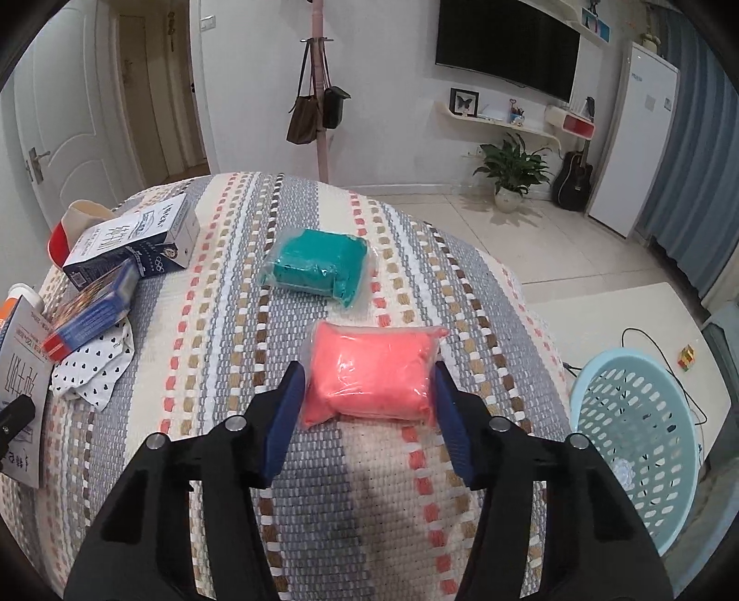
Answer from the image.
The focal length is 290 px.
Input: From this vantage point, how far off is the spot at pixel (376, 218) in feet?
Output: 0.7
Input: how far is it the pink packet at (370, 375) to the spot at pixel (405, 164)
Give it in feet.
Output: 5.8
